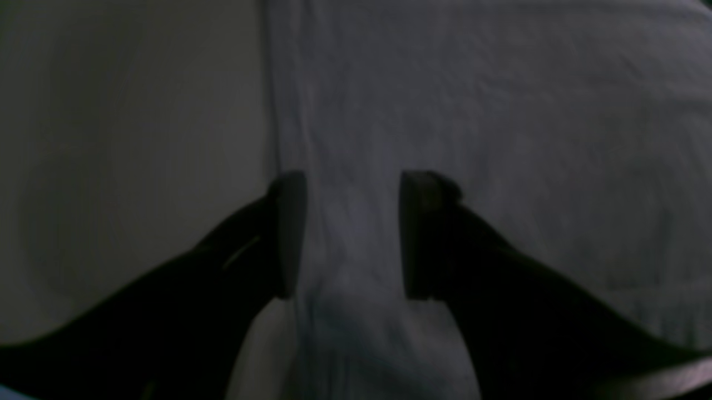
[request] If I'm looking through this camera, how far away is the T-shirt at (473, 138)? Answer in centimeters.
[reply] 20
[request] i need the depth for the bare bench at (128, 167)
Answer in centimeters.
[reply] 20
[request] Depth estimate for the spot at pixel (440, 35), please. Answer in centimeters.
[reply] 22
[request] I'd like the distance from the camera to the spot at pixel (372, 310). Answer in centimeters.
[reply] 18
